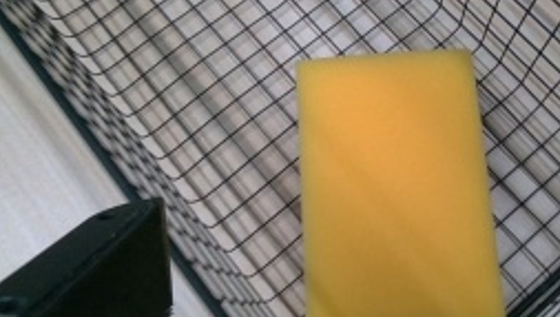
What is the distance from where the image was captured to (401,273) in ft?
0.506

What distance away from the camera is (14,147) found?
0.238 metres

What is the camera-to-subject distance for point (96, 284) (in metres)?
0.070

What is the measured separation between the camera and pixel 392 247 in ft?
0.515

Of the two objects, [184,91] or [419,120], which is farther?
[184,91]

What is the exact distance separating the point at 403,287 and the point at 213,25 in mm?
157

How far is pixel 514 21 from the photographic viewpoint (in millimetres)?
220

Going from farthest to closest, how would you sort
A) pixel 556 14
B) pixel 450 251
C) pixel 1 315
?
pixel 556 14, pixel 450 251, pixel 1 315

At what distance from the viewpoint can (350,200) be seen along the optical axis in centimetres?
16.4

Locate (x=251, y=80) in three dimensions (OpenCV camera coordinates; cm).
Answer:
(-1.2, -3.6, 23.1)

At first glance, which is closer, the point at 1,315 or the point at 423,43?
the point at 1,315

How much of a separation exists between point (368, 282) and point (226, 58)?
0.131 metres

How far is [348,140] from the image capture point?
17.0cm

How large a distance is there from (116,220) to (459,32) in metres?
0.193

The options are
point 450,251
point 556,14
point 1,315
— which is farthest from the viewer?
point 556,14

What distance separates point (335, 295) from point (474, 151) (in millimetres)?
69

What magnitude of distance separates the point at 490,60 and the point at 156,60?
6.23 inches

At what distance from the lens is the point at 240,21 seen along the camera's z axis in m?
0.239

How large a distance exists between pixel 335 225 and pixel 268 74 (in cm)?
9.4

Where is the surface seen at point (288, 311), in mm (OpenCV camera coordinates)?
(4, 63, 197)

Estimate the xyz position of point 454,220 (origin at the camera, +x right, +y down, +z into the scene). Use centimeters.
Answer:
(6.0, 2.1, 15.6)

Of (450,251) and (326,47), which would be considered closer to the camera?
(450,251)

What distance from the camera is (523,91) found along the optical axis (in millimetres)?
209
